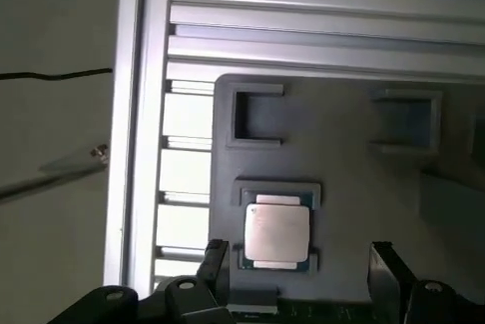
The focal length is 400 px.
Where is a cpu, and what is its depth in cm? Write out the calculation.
Pixel: (276, 231)
Endpoints: (275, 269), (279, 195)
Size in pixels = sqrt((279 - 275)**2 + (269 - 195)**2) = 74 px
Real size ~ 5.0 cm
Distance from the camera = focal length * real size / size in pixels = 400 * 5.0 / 74 = 27.0 cm
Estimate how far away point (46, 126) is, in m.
1.106
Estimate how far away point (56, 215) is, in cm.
111.6
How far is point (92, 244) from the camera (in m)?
1.117
